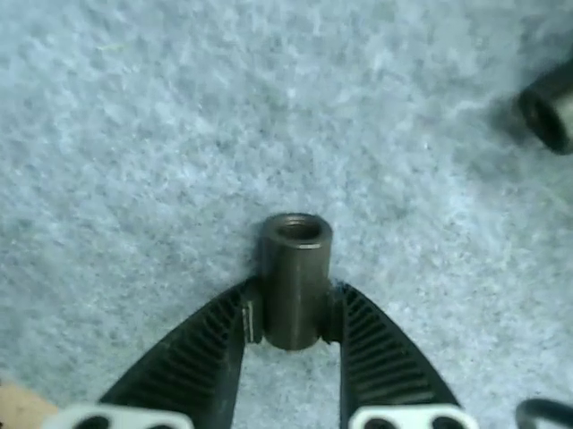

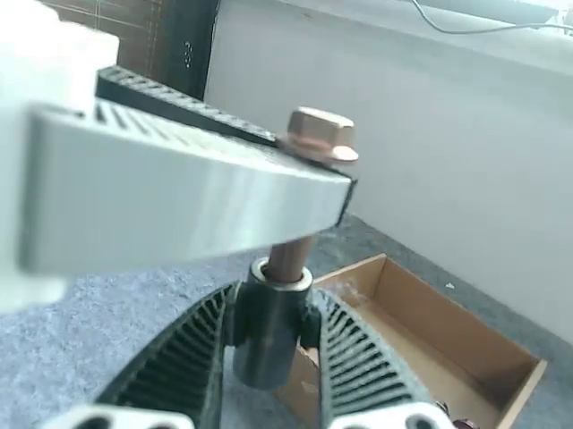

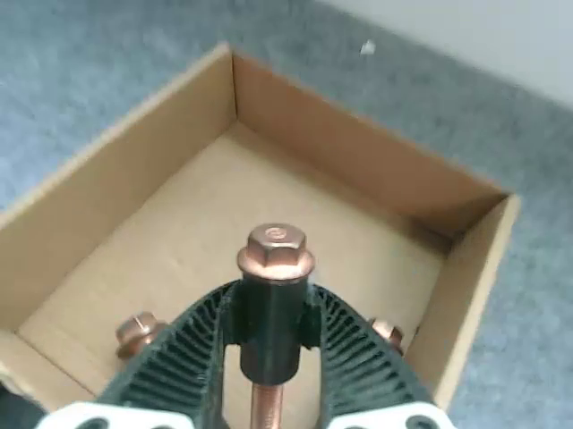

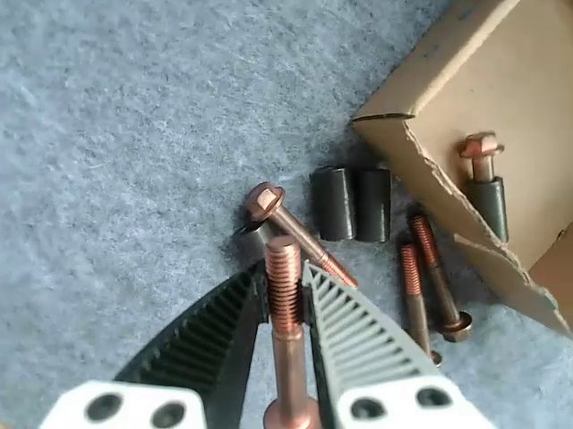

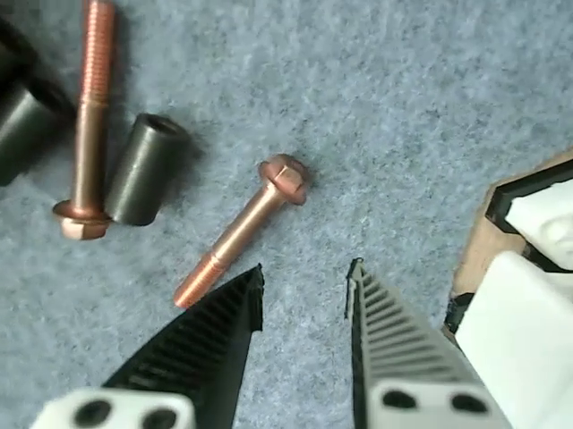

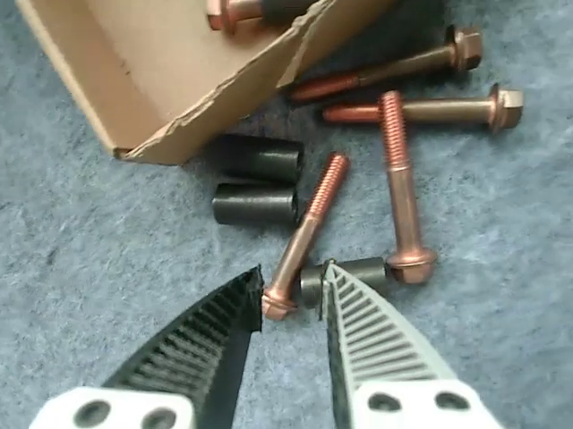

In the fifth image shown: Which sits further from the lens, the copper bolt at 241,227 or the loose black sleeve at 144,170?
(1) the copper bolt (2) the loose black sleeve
(1)
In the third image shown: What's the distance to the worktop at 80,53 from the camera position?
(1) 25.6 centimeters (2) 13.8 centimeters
(1)
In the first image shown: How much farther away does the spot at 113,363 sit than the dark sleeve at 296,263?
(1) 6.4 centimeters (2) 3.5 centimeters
(2)
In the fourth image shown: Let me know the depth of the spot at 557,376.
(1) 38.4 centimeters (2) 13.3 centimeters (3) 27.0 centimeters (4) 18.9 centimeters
(3)
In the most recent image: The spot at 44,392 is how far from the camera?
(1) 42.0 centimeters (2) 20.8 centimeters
(2)
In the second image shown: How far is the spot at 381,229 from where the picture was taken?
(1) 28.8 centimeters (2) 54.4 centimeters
(2)
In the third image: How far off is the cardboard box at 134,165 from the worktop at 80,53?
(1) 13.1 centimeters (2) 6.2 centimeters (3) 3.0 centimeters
(1)
